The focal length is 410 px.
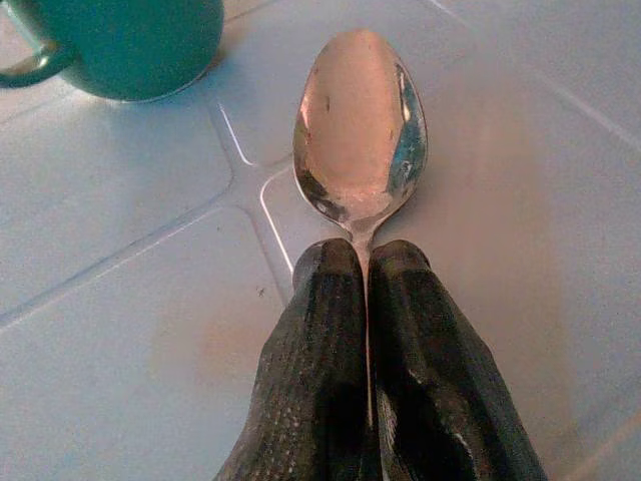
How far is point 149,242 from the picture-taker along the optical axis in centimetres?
12.5

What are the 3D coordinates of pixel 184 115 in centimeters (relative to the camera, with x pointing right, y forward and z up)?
(-5.1, 15.8, 4.6)

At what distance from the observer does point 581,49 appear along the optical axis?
0.492 feet

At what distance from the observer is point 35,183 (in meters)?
0.147

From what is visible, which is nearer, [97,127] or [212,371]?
[212,371]

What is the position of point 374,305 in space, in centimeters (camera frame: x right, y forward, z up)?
(1.1, 7.7, -1.3)

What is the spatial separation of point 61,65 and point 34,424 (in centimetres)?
10.9

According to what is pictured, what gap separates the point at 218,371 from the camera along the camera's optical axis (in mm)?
98

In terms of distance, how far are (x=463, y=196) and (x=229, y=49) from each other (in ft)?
0.409

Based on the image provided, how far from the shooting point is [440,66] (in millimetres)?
155

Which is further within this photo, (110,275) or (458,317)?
(110,275)

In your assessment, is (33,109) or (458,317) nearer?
(458,317)

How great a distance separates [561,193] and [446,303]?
69mm

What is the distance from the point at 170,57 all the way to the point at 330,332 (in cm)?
12.9

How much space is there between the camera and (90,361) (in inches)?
4.13

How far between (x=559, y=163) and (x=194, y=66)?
134 mm

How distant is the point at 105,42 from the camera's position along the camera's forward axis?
13.1cm

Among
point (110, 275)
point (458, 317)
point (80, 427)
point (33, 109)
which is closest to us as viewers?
point (458, 317)

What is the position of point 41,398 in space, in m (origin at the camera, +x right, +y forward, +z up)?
(-0.068, 0.101, -0.041)

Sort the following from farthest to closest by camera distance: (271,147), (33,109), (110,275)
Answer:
(33,109) → (271,147) → (110,275)

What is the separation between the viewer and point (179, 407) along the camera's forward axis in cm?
9.5

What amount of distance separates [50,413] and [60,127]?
0.116 meters

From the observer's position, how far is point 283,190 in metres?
0.128
